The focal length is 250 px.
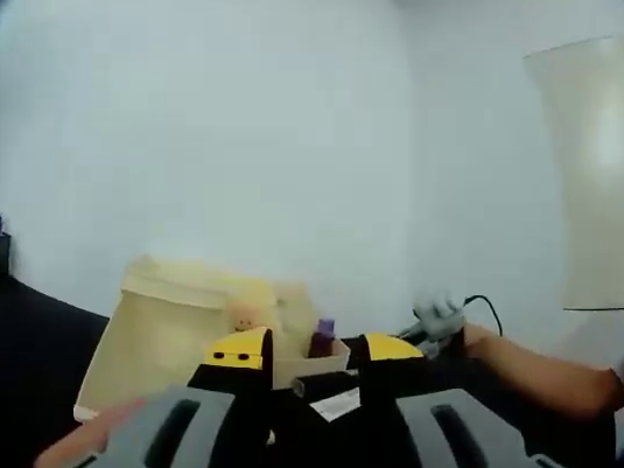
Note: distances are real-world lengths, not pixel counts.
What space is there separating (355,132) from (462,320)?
57.3cm

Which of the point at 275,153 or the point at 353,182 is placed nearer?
the point at 275,153

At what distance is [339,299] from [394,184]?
1.297 feet

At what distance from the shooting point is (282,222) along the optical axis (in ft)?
1.846

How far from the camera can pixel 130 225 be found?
1.288ft

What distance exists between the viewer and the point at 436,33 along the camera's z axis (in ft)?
2.149

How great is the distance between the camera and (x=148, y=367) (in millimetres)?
225

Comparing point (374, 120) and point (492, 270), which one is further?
point (374, 120)

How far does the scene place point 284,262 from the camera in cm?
56.2

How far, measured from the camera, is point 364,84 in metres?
0.697

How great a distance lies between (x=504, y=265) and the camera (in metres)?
0.478

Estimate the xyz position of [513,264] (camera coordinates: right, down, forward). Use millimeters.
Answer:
(494, 83, 456)

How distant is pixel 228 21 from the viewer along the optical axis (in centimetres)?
47.7

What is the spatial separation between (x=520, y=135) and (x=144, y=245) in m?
0.923

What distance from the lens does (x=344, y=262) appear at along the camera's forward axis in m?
0.648

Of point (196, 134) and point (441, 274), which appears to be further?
point (441, 274)

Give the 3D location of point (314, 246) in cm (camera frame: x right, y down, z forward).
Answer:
(0.6, 3.1, 60.2)

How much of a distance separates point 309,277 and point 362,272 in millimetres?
167

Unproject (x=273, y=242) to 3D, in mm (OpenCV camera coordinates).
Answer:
(-86, 18, 550)

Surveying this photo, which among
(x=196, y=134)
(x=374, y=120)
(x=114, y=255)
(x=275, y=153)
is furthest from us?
(x=374, y=120)

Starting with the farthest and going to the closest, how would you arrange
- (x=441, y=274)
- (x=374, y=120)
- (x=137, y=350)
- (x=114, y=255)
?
(x=374, y=120) > (x=441, y=274) > (x=114, y=255) > (x=137, y=350)

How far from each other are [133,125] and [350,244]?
610mm

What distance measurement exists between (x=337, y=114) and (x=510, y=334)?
2.480ft
